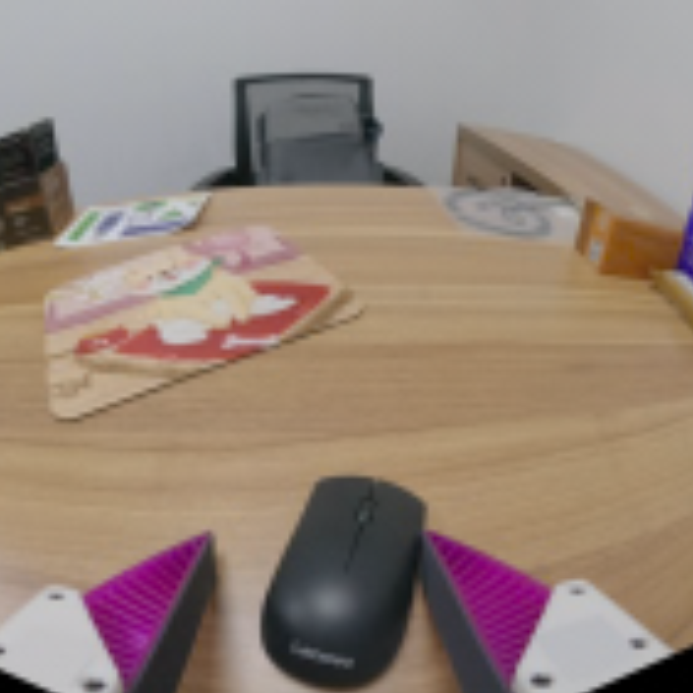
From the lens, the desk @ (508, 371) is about 12.0 inches away.
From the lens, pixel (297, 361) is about 11.8 inches away.
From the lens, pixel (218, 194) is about 22.8 inches away.
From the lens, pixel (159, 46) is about 48.1 inches away.
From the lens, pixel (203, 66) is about 51.7 inches away.
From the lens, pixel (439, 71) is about 55.9 inches away.
